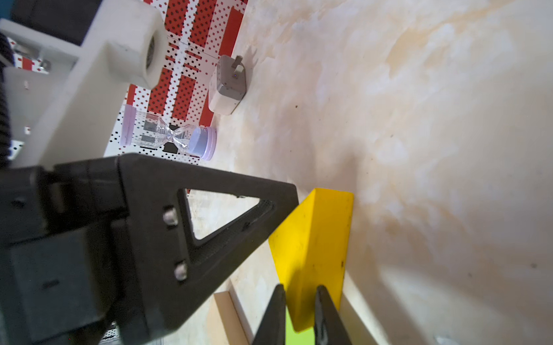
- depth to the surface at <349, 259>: 11 cm.
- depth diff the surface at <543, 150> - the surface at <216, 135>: -24 cm.
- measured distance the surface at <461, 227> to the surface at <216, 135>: 28 cm.
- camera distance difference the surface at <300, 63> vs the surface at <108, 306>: 9 cm.
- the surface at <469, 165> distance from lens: 7 cm.
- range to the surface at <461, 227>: 7 cm.
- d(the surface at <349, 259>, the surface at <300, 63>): 13 cm.
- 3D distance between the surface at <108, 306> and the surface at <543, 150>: 14 cm.
